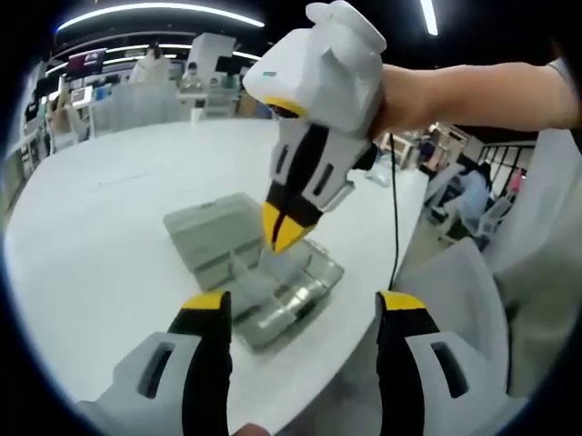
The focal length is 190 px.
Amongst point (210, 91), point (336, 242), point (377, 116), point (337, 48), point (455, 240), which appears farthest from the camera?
point (210, 91)

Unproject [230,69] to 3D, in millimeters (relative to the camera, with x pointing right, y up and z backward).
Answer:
(-1436, 2969, -3043)

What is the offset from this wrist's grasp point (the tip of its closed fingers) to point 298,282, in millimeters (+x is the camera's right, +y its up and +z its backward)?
(2, -43, -120)

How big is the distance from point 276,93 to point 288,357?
0.816 feet

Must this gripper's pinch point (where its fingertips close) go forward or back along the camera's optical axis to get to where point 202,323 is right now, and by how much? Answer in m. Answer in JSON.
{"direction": "back", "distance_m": 0.056}

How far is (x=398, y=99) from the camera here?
11.5cm

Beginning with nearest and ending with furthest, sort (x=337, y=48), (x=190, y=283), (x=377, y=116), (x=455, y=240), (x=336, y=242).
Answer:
(x=337, y=48)
(x=377, y=116)
(x=190, y=283)
(x=336, y=242)
(x=455, y=240)

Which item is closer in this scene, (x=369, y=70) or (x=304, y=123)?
(x=369, y=70)

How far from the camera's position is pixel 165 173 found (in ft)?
1.363

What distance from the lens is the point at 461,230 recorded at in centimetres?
193.5

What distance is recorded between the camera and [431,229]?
2.379m

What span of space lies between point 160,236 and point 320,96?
0.320 meters

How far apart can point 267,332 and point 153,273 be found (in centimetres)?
18.0

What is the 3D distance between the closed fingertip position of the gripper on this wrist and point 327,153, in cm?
9.6

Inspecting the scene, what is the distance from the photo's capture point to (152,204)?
1.025ft

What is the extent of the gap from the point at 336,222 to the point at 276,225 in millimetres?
281

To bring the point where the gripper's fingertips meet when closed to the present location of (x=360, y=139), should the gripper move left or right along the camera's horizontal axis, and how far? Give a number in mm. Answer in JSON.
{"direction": "right", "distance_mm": 44}

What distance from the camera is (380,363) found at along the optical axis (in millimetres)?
63

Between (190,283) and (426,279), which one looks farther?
(426,279)

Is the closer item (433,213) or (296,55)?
(296,55)

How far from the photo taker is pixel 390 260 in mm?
375

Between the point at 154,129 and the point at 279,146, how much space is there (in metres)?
0.960

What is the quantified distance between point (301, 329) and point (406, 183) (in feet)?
3.265

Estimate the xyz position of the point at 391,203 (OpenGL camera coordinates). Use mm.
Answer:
(322, 26, -622)

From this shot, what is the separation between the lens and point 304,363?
0.575ft

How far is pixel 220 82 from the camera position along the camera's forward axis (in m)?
3.030

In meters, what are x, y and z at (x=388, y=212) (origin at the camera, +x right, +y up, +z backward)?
(0.282, -0.002, -0.565)
